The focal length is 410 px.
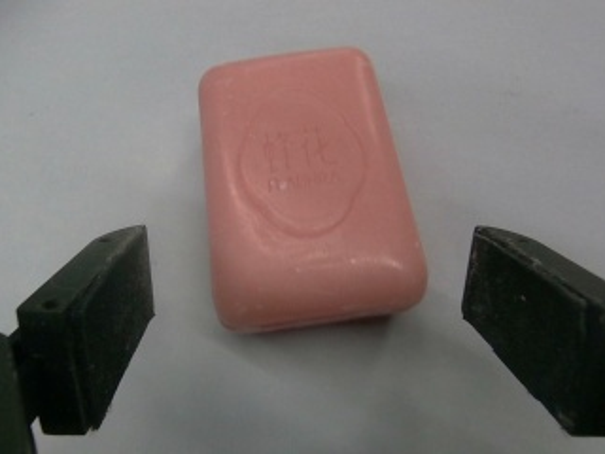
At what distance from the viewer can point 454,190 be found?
0.433 ft

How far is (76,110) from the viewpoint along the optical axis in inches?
5.71

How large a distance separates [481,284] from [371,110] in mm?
52

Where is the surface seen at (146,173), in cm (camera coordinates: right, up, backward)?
(-5.3, 1.8, -13.5)

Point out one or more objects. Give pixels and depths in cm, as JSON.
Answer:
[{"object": "pink soap", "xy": [305, 186], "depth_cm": 10.3}]

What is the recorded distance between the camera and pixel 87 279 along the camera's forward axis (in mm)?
68

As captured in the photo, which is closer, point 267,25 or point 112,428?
point 112,428

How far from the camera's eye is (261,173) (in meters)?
0.105

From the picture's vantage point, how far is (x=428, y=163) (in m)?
0.135

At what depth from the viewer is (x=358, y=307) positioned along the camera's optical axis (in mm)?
99

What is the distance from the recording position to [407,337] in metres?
0.116

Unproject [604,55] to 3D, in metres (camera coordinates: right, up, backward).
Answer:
(0.104, 0.059, -0.148)

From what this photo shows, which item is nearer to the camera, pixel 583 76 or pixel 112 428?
pixel 112 428

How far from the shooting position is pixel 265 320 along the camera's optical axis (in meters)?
0.098

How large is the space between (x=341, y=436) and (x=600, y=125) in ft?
0.415

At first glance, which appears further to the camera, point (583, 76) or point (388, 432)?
point (583, 76)

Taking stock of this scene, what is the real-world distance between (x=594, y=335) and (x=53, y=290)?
8.4cm

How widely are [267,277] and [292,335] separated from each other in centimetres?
2.9
